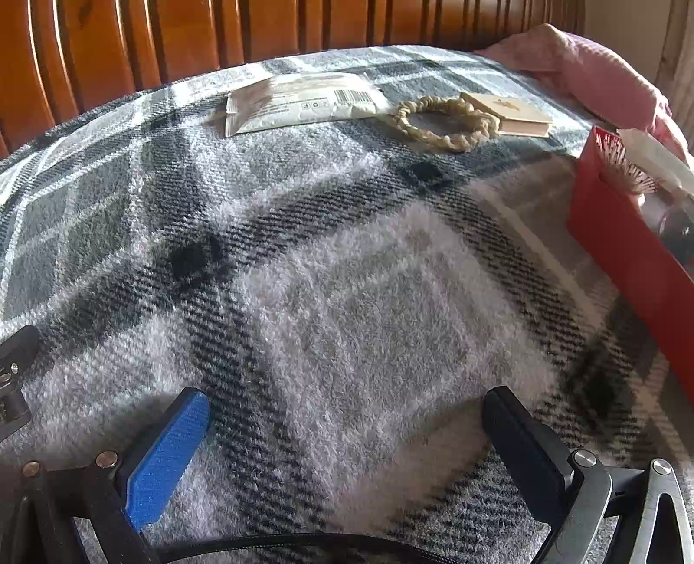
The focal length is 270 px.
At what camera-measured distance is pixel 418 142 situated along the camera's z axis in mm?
205

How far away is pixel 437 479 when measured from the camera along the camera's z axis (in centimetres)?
8.7

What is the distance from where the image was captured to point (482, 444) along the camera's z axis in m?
0.10

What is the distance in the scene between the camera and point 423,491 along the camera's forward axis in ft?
0.28

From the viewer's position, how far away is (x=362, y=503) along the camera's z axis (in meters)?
0.08

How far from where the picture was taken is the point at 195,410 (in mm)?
89

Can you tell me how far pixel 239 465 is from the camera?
0.09 metres

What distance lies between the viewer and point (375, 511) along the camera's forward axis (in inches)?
3.13

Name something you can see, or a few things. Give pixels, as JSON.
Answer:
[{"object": "grey plaid fleece blanket", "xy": [347, 303]}, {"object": "hairbrush", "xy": [628, 167]}, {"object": "slatted wooden headboard", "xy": [129, 39]}, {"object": "small beige card", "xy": [515, 115]}, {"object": "white sachet", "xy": [299, 106]}, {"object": "cream scrunchie", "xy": [446, 123]}]
